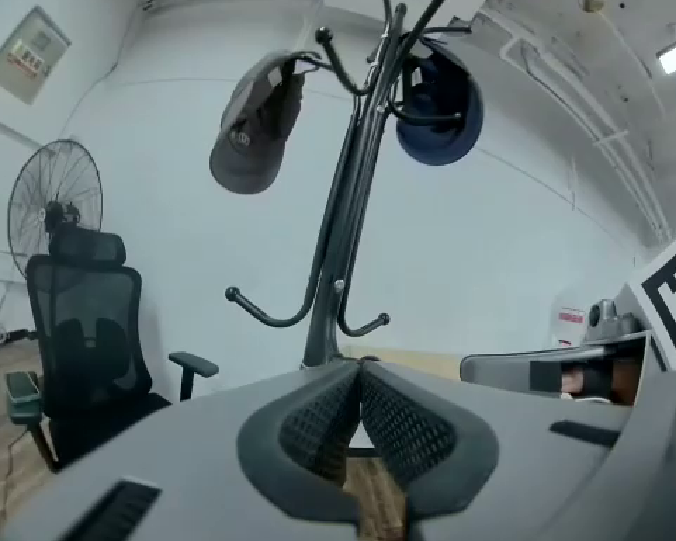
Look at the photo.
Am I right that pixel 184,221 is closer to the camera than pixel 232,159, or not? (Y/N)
N.
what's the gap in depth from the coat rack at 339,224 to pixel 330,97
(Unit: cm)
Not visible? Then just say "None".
91.5
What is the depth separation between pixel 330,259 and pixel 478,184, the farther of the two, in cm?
102.9
